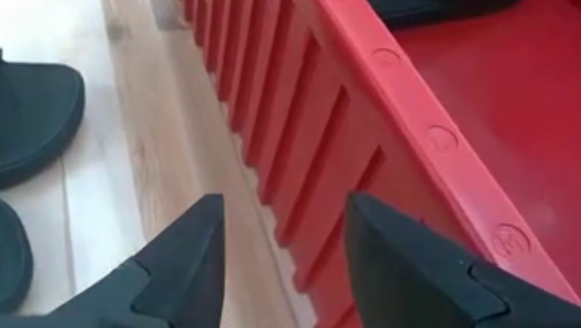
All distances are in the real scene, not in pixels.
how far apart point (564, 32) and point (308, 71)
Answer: About 40.4 centimetres
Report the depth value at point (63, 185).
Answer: About 32.6 centimetres
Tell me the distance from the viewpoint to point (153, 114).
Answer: About 37.6 centimetres
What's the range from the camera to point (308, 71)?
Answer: About 24.9 centimetres
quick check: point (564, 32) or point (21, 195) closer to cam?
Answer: Point (21, 195)
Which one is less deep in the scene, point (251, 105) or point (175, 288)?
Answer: Point (175, 288)
